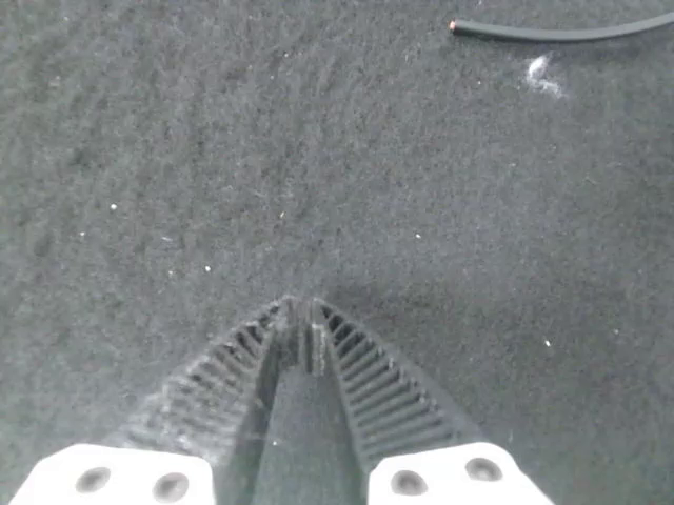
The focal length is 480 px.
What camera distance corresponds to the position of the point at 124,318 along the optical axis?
0.457ft

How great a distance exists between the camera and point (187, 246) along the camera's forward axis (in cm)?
14.0

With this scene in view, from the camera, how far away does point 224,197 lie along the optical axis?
0.460 feet

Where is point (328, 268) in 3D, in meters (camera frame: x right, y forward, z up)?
(-0.001, 0.139, -0.007)

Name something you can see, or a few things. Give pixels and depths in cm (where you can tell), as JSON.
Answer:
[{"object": "thin black cable", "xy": [548, 35]}, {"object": "small white fleck", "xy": [539, 72], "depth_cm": 14.0}]

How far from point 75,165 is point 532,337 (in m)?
0.141

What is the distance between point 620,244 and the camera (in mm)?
137

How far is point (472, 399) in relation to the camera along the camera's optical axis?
0.133m

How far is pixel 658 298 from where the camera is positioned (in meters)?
0.136

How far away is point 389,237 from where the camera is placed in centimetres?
13.9

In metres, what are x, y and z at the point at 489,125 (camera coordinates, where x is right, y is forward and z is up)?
(0.046, 0.139, 0.035)

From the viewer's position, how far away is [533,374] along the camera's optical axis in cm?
13.5

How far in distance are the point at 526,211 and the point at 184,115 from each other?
103 millimetres

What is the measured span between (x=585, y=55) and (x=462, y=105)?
0.038m

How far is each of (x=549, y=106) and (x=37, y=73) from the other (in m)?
0.152
